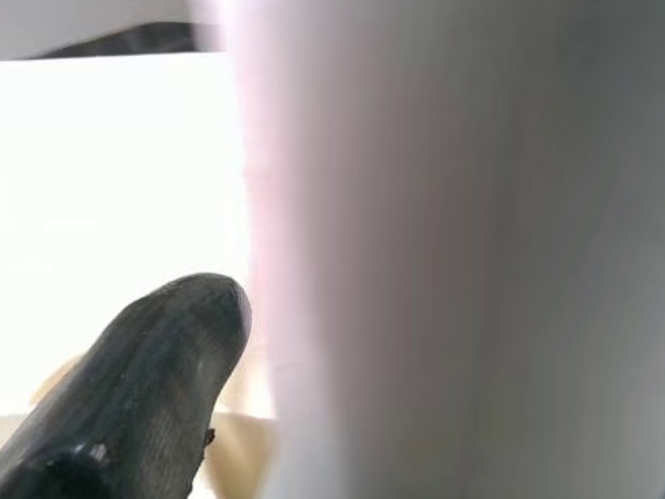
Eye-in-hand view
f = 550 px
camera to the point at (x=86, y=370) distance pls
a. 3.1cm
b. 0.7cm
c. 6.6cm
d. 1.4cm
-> c
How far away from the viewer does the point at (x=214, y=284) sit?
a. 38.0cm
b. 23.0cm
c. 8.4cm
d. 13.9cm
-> c
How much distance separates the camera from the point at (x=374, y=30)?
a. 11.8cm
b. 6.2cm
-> b
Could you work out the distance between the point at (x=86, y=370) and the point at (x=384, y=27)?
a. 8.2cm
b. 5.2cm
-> b
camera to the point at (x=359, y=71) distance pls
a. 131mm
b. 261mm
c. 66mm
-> c
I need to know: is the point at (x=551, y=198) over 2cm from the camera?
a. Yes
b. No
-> a
